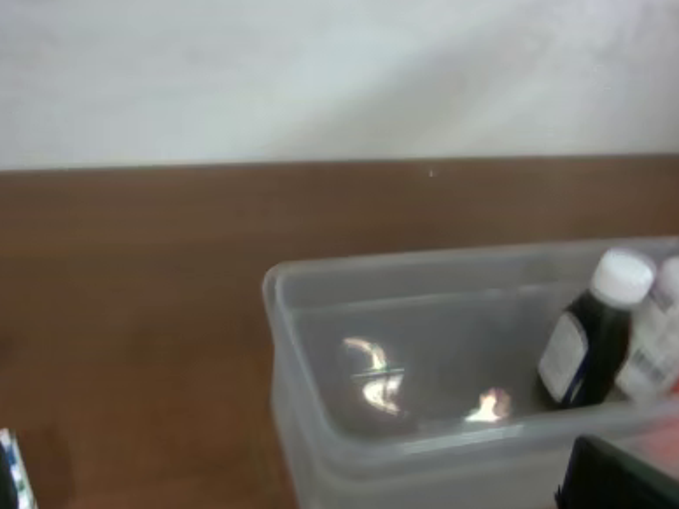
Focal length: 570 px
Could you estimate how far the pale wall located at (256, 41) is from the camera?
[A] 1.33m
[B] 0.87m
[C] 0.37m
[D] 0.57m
D
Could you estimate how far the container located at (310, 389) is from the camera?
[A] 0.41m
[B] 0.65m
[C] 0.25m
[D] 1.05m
C
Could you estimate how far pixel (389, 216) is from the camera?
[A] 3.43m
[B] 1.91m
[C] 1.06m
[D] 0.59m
D
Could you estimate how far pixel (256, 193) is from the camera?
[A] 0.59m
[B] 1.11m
A
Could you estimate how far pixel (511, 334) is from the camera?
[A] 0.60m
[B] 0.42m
B
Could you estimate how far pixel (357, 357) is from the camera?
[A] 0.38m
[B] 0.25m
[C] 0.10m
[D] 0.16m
A
